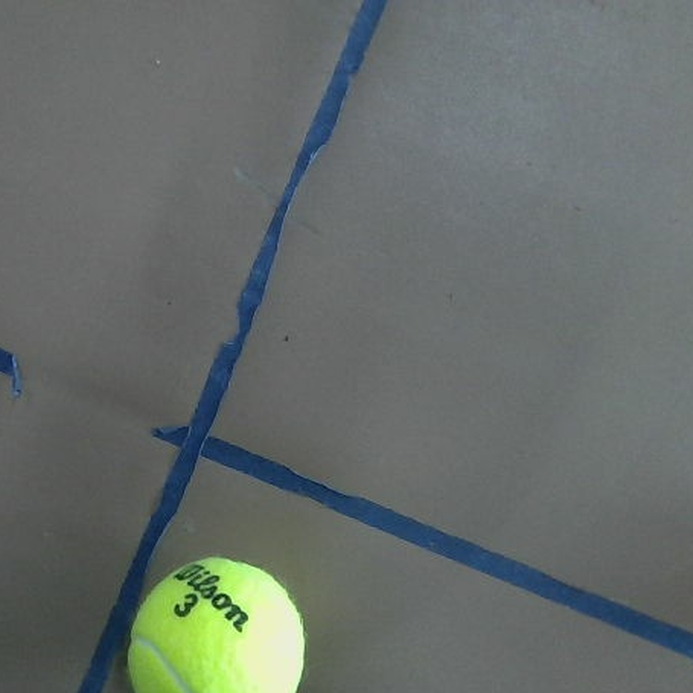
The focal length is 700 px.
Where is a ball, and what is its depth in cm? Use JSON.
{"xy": [218, 631], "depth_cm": 25.1}
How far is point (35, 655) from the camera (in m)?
0.318
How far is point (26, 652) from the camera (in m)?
0.318
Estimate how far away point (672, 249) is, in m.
0.303
